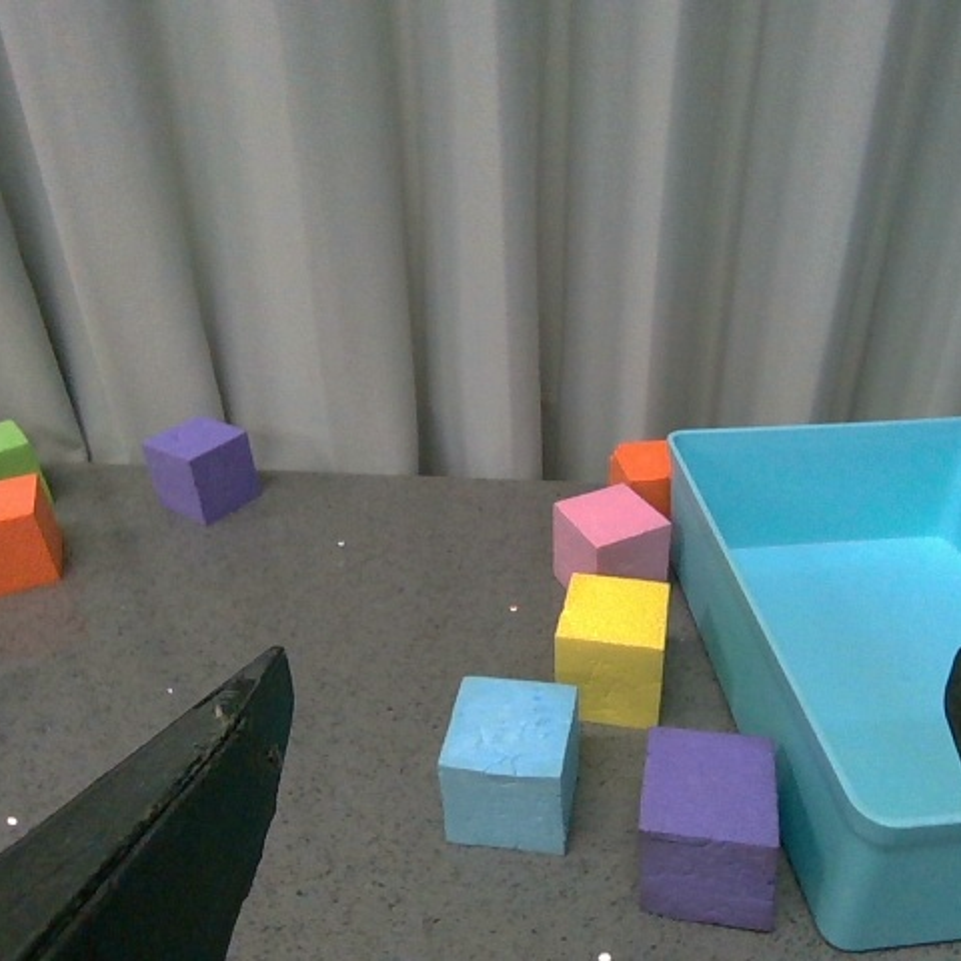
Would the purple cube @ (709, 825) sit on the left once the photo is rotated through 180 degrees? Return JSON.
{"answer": "yes"}
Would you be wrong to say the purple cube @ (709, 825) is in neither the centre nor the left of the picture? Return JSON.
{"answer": "no"}
